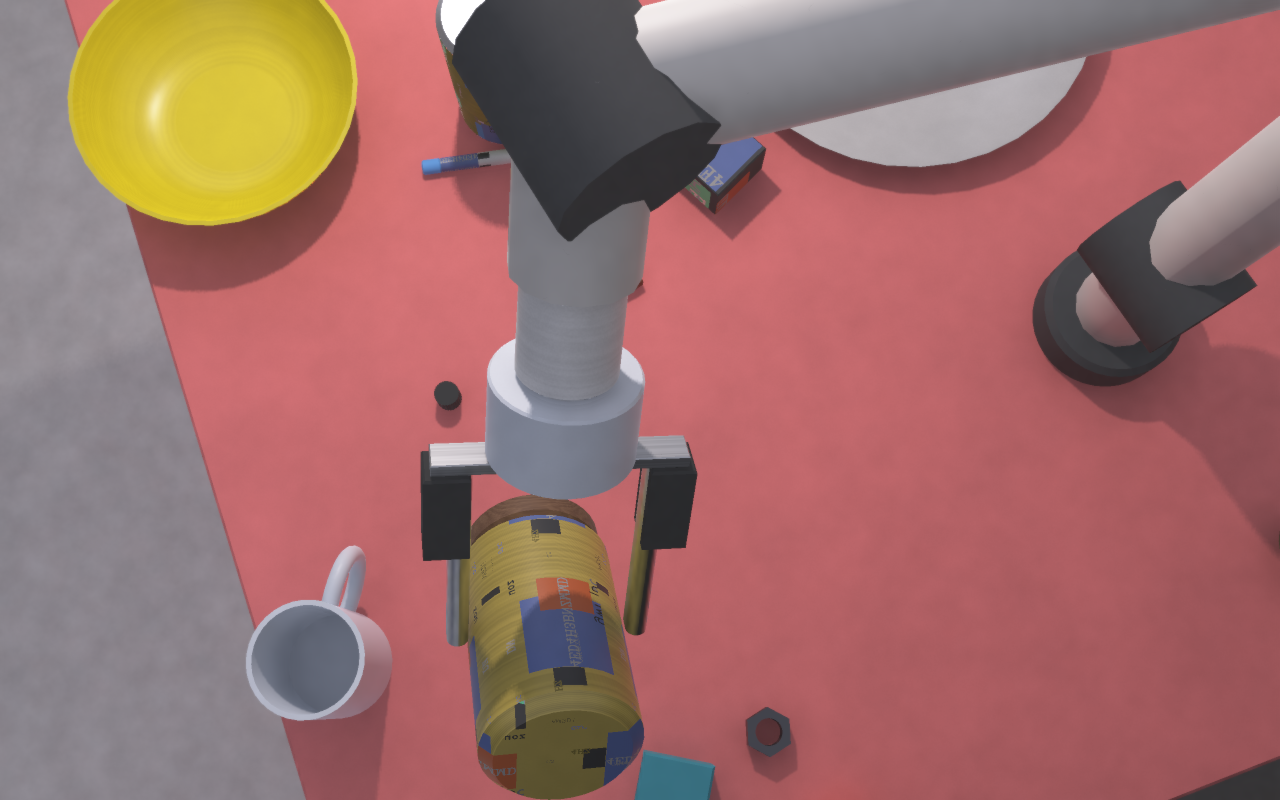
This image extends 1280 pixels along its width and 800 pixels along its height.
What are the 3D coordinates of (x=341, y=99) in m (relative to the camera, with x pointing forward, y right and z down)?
(0.898, -0.196, -0.197)

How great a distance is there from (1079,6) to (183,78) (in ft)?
2.18

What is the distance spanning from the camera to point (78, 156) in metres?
1.87

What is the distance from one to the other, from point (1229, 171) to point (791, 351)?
0.964 feet

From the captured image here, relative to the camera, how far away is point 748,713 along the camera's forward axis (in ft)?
2.76

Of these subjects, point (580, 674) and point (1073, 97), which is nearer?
point (580, 674)

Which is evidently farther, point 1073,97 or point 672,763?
point 1073,97

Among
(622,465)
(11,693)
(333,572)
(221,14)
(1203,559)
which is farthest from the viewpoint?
(11,693)

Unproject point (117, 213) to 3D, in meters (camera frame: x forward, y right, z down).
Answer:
(1.849, -0.707, -0.252)

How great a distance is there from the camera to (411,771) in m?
0.83

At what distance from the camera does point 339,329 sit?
893 mm

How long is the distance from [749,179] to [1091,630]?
1.191 feet

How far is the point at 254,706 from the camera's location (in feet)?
5.61

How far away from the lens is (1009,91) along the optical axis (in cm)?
91.8

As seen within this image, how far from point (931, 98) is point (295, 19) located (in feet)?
1.41

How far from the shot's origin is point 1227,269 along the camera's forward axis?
0.73 meters

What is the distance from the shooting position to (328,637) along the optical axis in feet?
2.77

